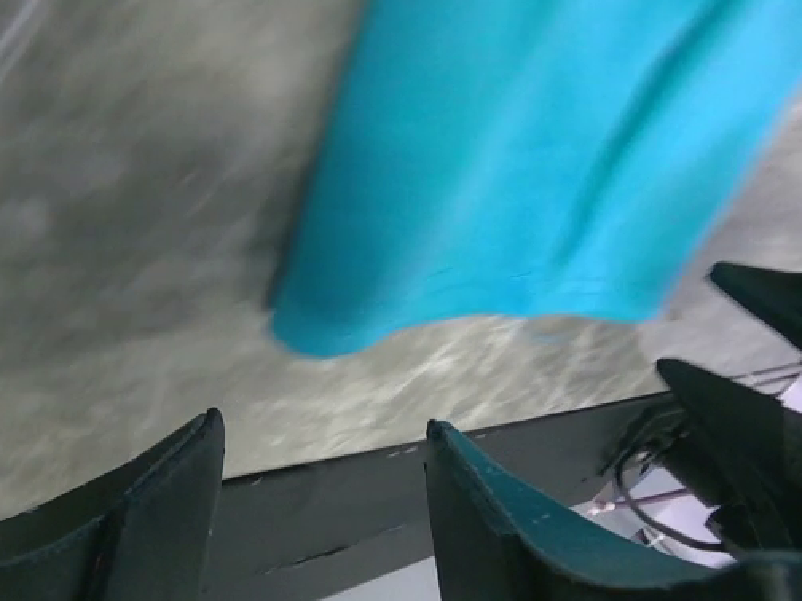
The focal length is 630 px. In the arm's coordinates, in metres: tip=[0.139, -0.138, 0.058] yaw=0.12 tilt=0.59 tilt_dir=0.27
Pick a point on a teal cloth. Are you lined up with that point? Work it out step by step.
Teal cloth: at (544, 133)
Spot straight below the gripper: (231, 311)
Error right in the picture ≈ 0.099 m
Error up in the picture ≈ 0.033 m
Picture right, in the arm's axes = (cos(yaw), sin(yaw)) = (cos(0.12), sin(0.12)) = (0.993, 0.120)
Picture up, in the arm's axes = (-sin(yaw), cos(yaw)) = (-0.120, 0.993)
Move = error right · picture right + error up · picture up = 0.099 · (0.993, 0.120) + 0.033 · (-0.120, 0.993) = (0.094, 0.045) m
Goal = tip + move = (0.139, -0.138) + (0.094, 0.045) = (0.233, -0.093) m
Length of the move = √(0.094² + 0.045²) = 0.104 m
Lined up (within 0.02 m)? 0.104 ≥ 0.02, so no
